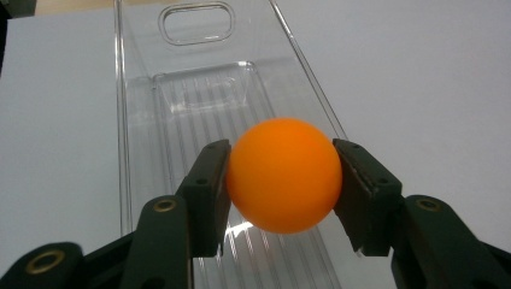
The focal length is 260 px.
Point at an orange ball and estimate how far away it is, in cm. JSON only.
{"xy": [285, 172], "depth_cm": 6.9}
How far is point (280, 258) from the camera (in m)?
0.164
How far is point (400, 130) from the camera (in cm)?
21.8
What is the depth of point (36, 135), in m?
0.199
